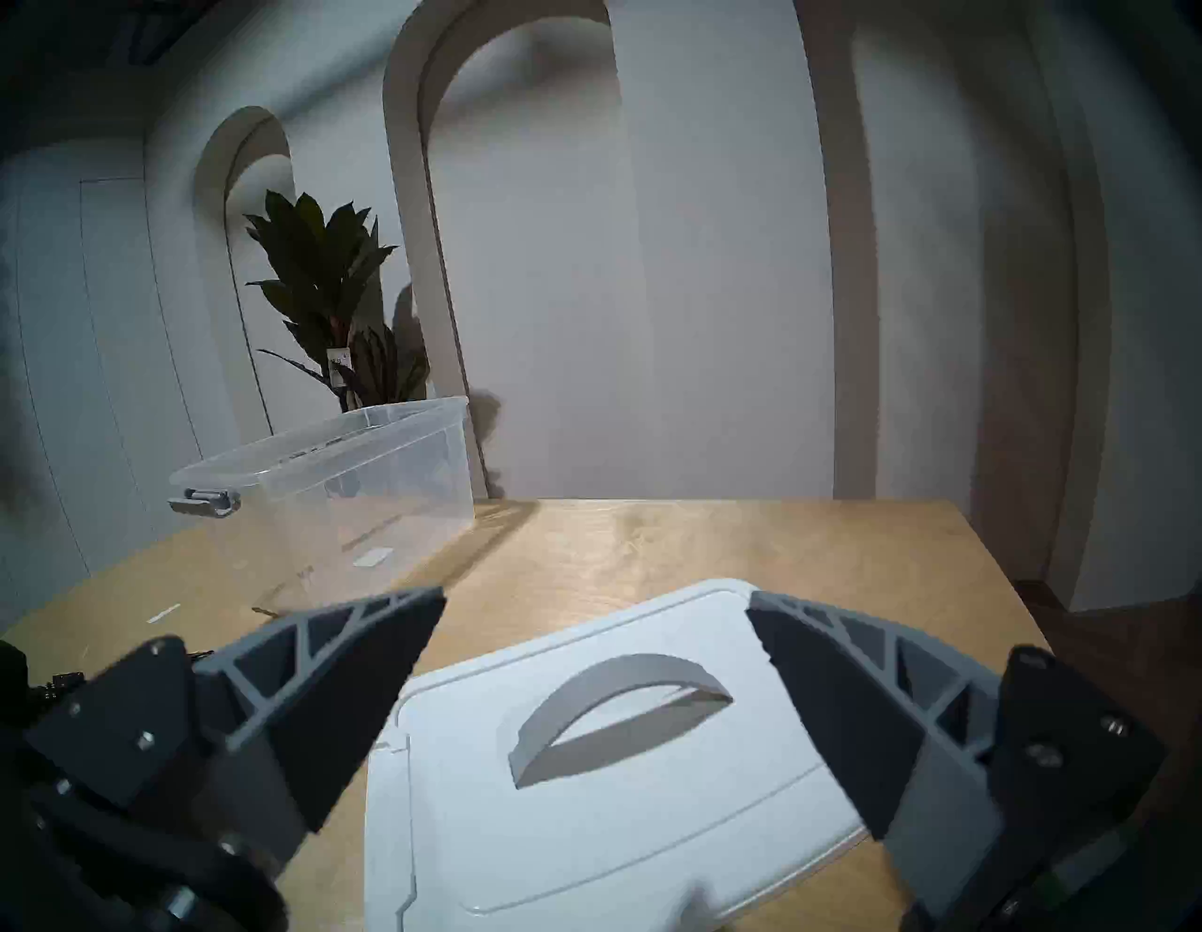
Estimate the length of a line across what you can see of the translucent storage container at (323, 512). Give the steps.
True size ≈ 27.1 cm
Edge pixels: (217, 548), (468, 468)
Apparent size = √((468 - 217)² + (548 - 468)²) = 263 px
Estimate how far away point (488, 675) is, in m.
0.302
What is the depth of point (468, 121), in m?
1.457
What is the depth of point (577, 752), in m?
0.233
